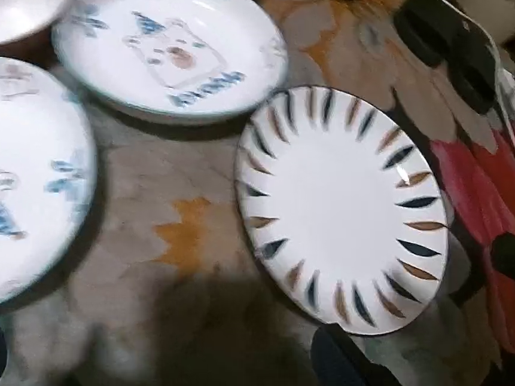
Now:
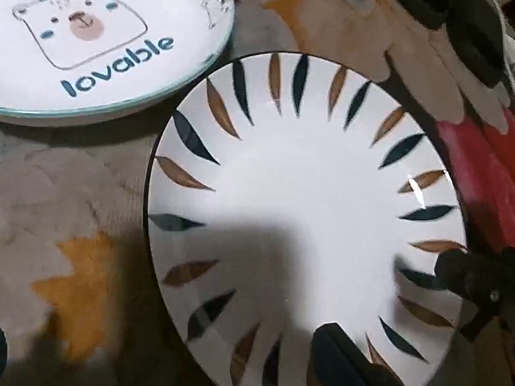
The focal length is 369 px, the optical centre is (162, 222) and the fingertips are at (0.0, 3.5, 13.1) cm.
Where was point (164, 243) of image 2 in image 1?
[246, 205]
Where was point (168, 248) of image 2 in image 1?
[249, 205]
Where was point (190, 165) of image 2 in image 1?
[258, 158]
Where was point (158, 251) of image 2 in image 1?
[244, 208]
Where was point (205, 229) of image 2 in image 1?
[267, 198]
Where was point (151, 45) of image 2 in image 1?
[227, 76]
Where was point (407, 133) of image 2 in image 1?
[403, 145]
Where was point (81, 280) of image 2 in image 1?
[187, 226]
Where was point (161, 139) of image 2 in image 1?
[240, 140]
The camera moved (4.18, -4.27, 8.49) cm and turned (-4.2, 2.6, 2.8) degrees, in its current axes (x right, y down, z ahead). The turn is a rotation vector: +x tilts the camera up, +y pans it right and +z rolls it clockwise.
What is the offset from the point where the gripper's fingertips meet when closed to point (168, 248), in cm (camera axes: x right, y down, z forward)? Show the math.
In image 1: (249, 205)
Lens distortion: small
With the camera's turn undone = (249, 205) rotated by (4.2, -2.6, -2.8) degrees = (230, 174)
Parallax in y = 174 - 248 = -74 px
Pixels from centre = 174 - 222 = -48 px
Depth = (focal length * move down - pixels from centre * move ahead) / parallax = (369 * (-4.27) - (-48) * 8.49) / (-74) = (-1575.63 - (-407.52)) / (-74) = -1168.11 / (-74) = 15.8 cm
Right of the camera = (x - centre x) * depth / focal length = (168 - 162) * 15.8 / 369 = 0.3 cm
Down from the camera = (y - centre y) * depth / focal length = (248 - 222) * 15.8 / 369 = 1.1 cm
From the fingertips = (right, down, depth) - fingertips = (0.3, 1.1, 15.8) - (0.0, 3.5, 13.1) = (0.3, -2.4, 2.7) cm
Would closing now pinch that exact spot? no
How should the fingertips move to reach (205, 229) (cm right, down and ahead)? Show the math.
In image 1: (267, 198)
Lens distortion: small
With the camera's turn undone = (267, 198) rotated by (4.2, -2.6, -2.8) degrees = (248, 166)
Parallax in y = 166 - 229 = -63 px
Pixels from centre = 166 - 222 = -56 px
Depth = (focal length * move down - pixels from centre * move ahead) / parallax = (369 * (-4.27) - (-56) * 8.49) / (-63) = (-1575.63 - (-475.44)) / (-63) = -1100.19 / (-63) = 17.5 cm
Right of the camera = (x - centre x) * depth / focal length = (205 - 162) * 17.5 / 369 = 2.0 cm
Down from the camera = (y - centre y) * depth / focal length = (229 - 222) * 17.5 / 369 = 0.3 cm
From the fingertips = (right, down, depth) - fingertips = (2.0, 0.3, 17.5) - (0.0, 3.5, 13.1) = (2.0, -3.2, 4.4) cm
Would closing now pinch that exact spot? no
